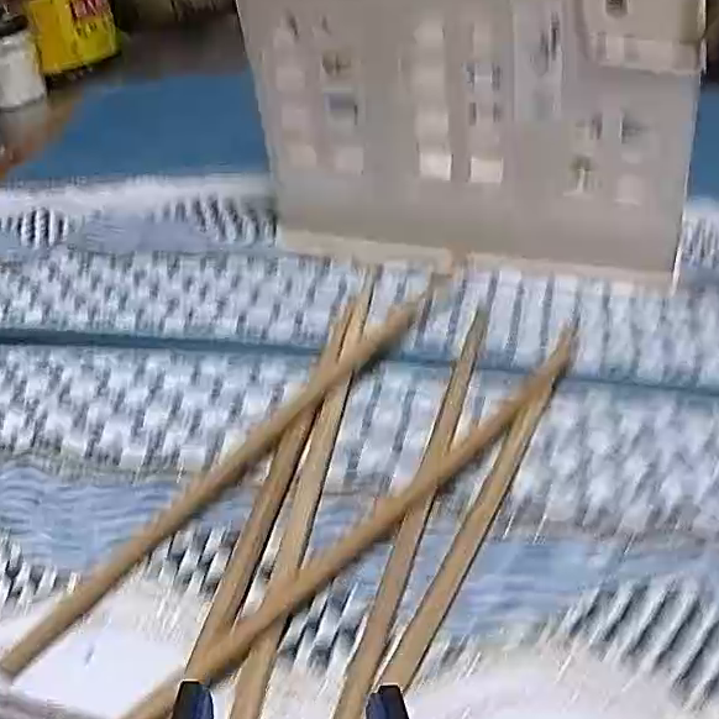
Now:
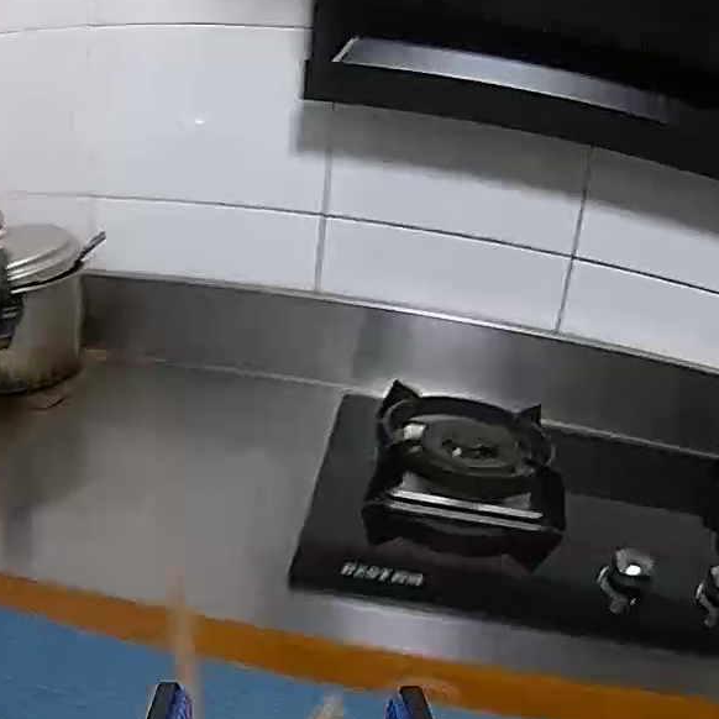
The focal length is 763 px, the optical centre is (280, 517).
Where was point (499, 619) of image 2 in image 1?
hidden
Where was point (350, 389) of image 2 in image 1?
out of view
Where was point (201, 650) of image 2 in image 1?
hidden
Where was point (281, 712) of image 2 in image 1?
hidden
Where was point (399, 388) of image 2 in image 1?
out of view
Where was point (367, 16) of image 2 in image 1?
out of view
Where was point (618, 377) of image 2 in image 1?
out of view
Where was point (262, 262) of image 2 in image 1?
out of view
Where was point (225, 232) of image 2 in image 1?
out of view
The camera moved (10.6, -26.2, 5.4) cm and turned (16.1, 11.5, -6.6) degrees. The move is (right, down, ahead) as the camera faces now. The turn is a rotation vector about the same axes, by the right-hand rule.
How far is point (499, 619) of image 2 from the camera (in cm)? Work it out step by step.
Match in image 1: hidden, so can't triangulate
Depth ≈ 63.4 cm
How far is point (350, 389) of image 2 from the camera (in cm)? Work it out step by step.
Match in image 1: out of view, so can't triangulate
Depth ≈ 101.7 cm
